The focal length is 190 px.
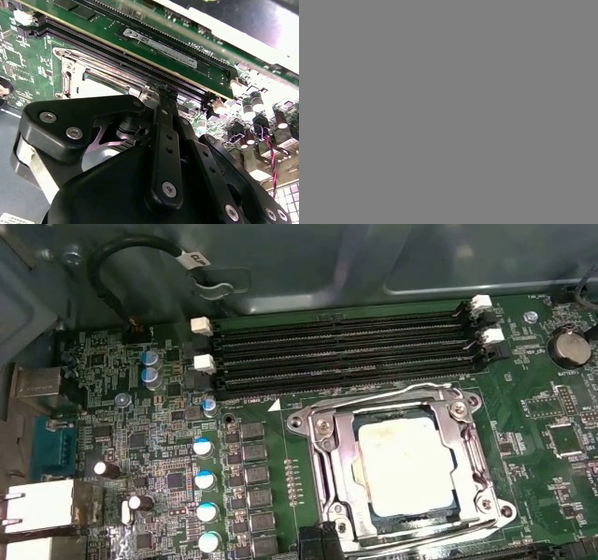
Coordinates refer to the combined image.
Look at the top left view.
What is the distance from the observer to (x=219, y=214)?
6.1 centimetres

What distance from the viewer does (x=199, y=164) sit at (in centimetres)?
8.3

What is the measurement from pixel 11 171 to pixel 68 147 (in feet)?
0.591

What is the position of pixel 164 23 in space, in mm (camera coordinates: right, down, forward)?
(4, -23, 47)

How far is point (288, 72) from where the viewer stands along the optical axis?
52 millimetres

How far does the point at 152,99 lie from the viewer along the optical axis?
0.492 ft

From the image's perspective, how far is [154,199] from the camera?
58mm

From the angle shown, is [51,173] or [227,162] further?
[227,162]

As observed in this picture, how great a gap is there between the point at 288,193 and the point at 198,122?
8.7cm

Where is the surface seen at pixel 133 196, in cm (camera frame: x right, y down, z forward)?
(-0.5, 2.9, 6.2)

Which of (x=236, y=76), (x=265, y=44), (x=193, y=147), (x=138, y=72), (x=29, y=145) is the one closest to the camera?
(x=265, y=44)

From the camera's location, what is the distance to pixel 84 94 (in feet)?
0.570

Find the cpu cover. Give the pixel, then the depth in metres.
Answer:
(88, 69), 0.154 metres

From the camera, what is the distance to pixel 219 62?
12.4 cm

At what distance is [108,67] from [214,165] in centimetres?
10.7

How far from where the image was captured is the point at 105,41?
0.321 ft

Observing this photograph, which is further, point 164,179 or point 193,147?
point 193,147

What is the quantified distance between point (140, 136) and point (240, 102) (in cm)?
8.9
